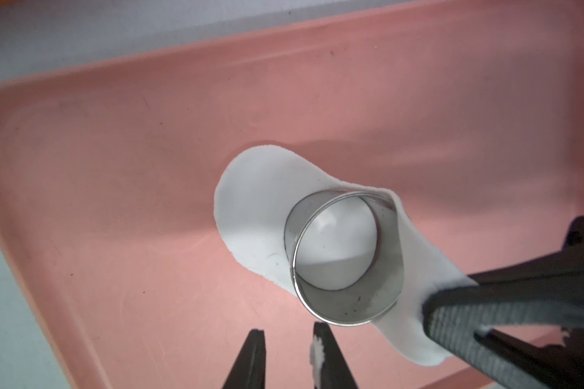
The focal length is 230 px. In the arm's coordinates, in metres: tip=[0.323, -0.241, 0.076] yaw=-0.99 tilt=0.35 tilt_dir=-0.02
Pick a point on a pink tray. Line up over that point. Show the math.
Pink tray: at (436, 99)
Going straight down, the gripper lands at: (256, 271)
Offset right in the image ≈ 0.117 m
Offset up in the image ≈ 0.102 m
Image right, in the arm's axes = (cos(yaw), sin(yaw)) = (cos(-0.99), sin(-0.99)) = (0.549, -0.836)
Image up, in the arm's axes = (-sin(yaw), cos(yaw)) = (0.836, 0.549)
Move = offset right · image right + offset up · image up = 0.117 · (0.549, -0.836) + 0.102 · (0.836, 0.549) = (0.150, -0.042) m
Target = tip + move = (0.323, -0.241) + (0.150, -0.042) = (0.473, -0.283) m
Distance to move = √(0.150² + (-0.042)²) = 0.156 m
Lined up before moving (within 0.02 m)? 0.156 ≥ 0.02, so no
